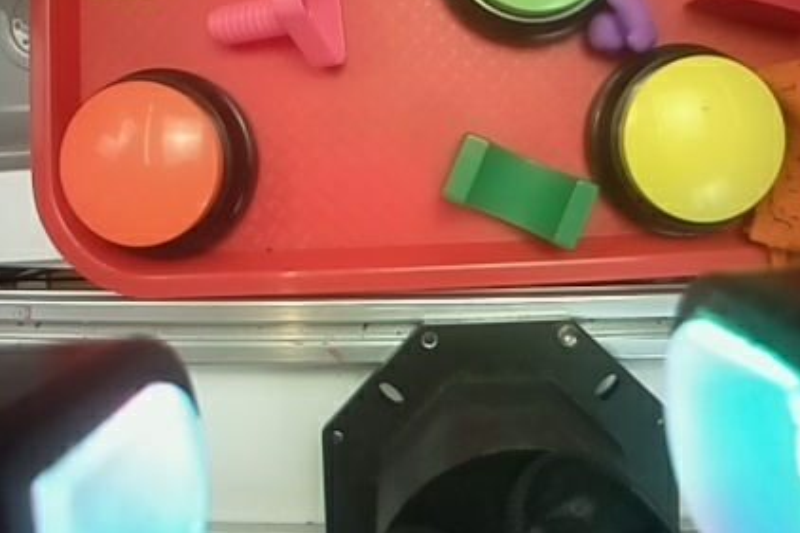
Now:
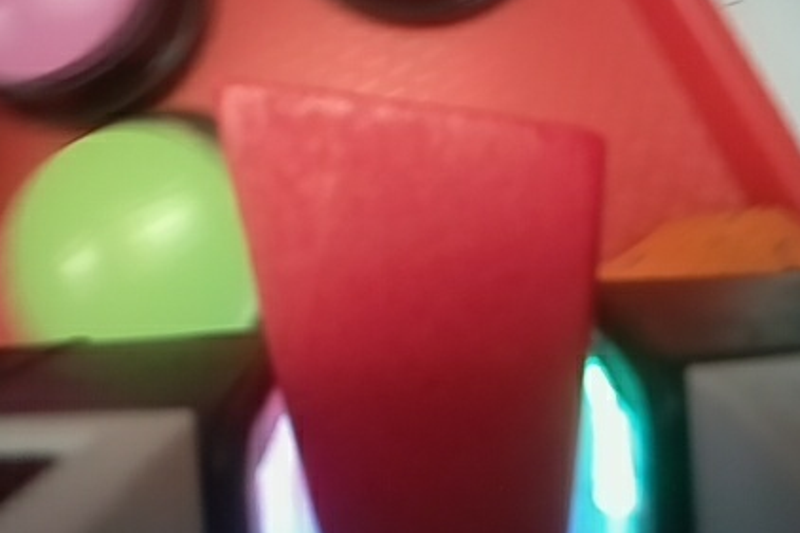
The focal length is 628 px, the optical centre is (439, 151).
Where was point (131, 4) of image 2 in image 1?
out of view
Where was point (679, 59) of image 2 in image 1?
out of view
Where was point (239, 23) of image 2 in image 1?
out of view
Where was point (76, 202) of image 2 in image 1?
out of view
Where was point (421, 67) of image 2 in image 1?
out of view
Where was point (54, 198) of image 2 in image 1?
out of view
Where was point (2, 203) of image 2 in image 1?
out of view
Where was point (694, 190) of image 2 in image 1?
out of view
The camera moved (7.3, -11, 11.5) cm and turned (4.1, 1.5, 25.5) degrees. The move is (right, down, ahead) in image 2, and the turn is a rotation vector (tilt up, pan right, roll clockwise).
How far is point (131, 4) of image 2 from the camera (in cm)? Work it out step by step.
Match in image 1: out of view, so can't triangulate
Depth by eye ≈ 16.5 cm
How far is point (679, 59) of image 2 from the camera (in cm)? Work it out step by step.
Match in image 1: out of view, so can't triangulate
Depth by eye ≈ 18.8 cm
